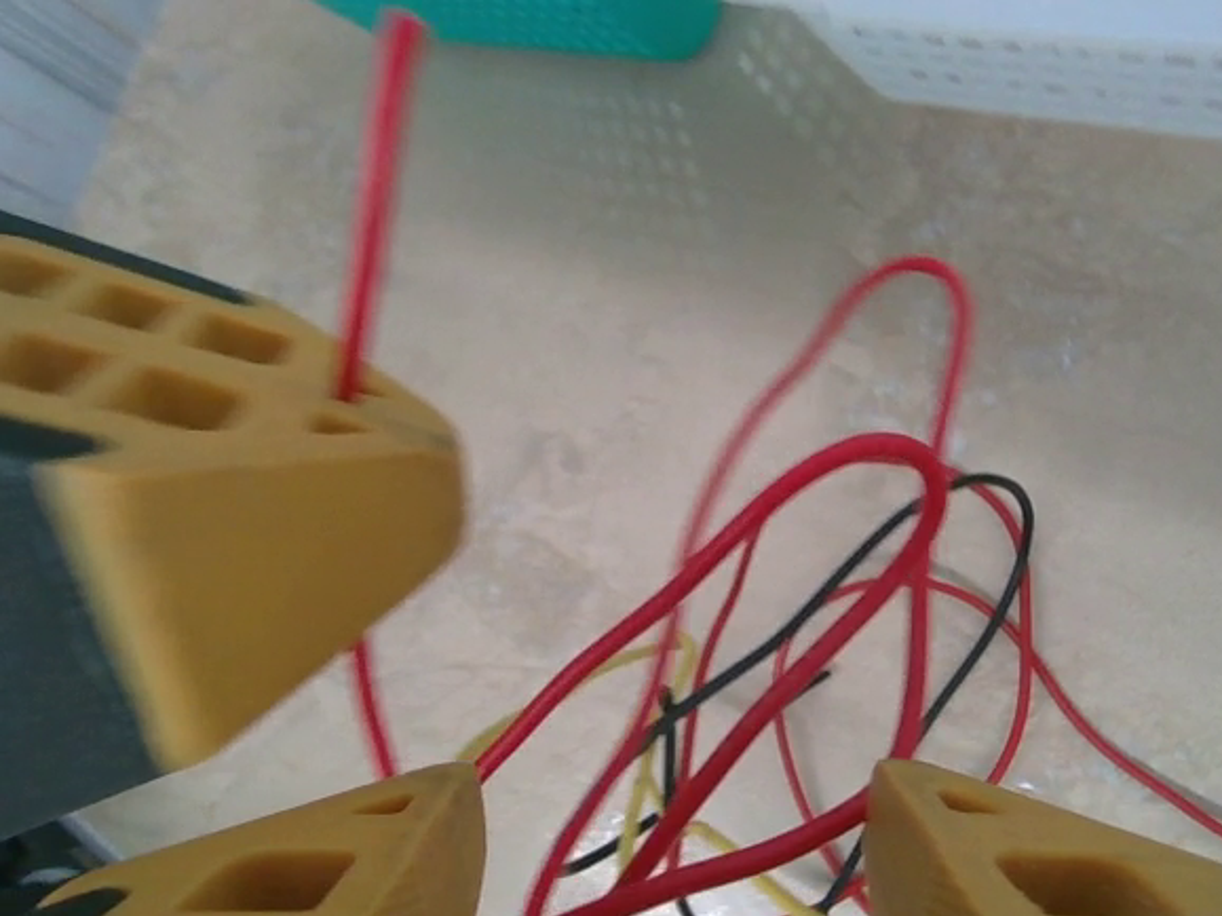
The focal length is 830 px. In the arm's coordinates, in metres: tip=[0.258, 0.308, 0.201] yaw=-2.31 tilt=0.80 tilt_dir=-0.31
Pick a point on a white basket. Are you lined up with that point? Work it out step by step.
White basket: pixel (1128, 47)
Spot straight below the gripper: (907, 742)
Error right in the image: about 0.068 m
Error up in the image: about 0.143 m
Image right, in the arm's axes = (cos(yaw), sin(yaw)) = (cos(-2.31), sin(-2.31)) = (-0.674, -0.739)
Image up, in the arm's axes = (-sin(yaw), cos(yaw)) = (0.739, -0.674)
Move = error right * image right + error up * image up = 0.068 * (-0.674, -0.739) + 0.143 * (0.739, -0.674) = (0.060, -0.147) m
New position = tip + move = (0.258, 0.308) + (0.060, -0.147) = (0.318, 0.161) m
Length of the move = sqrt(0.060^2 + (-0.147)^2) = 0.159 m
Lined up (within 0.02 m)? 0.159 >= 0.02, so no
